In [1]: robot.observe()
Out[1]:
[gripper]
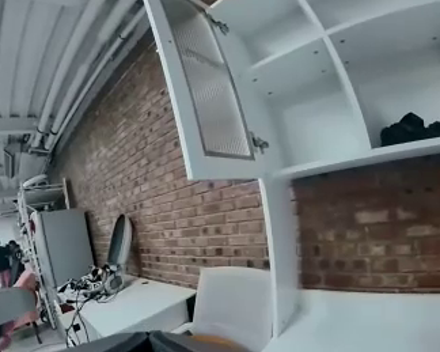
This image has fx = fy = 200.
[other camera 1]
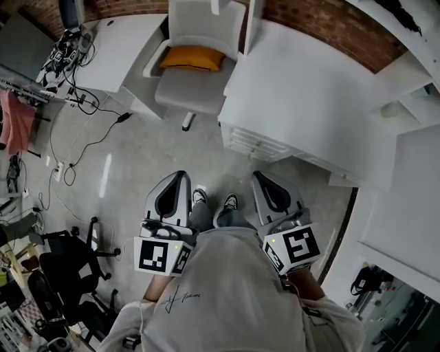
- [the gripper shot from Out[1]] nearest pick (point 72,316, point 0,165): point 72,316
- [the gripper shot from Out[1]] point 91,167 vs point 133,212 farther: point 91,167
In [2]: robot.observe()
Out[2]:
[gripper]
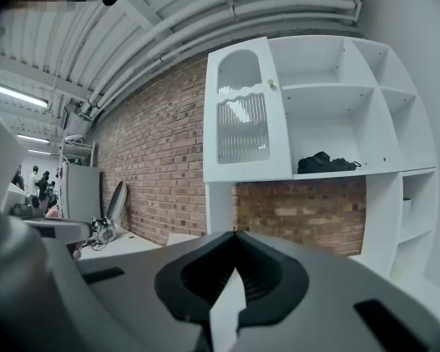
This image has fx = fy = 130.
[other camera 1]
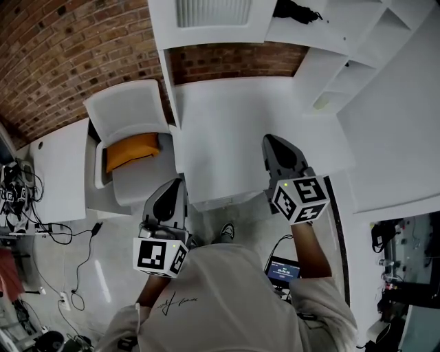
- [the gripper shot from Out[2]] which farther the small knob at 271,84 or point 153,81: point 153,81
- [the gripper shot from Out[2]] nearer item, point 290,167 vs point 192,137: point 290,167
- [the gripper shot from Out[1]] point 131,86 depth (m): 1.49
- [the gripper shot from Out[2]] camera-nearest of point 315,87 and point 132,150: point 315,87
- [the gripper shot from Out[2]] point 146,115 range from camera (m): 1.17
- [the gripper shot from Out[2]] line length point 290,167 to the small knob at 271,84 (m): 0.29
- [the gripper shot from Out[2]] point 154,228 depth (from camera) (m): 1.04
